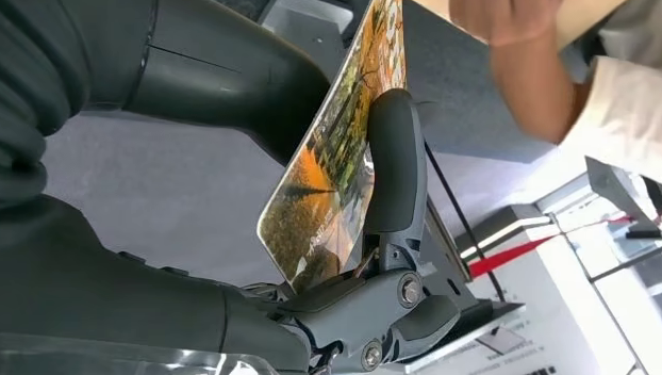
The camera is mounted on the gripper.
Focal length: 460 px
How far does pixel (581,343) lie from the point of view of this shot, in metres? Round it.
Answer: 4.29 metres or so.
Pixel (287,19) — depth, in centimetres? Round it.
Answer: Estimated at 133 centimetres.
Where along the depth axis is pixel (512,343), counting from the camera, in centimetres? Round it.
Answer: It's about 467 centimetres away.
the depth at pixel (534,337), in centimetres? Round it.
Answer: Estimated at 456 centimetres.
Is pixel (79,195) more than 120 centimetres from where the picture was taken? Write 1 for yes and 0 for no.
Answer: 1
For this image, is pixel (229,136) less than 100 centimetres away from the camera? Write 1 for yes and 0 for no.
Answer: 0
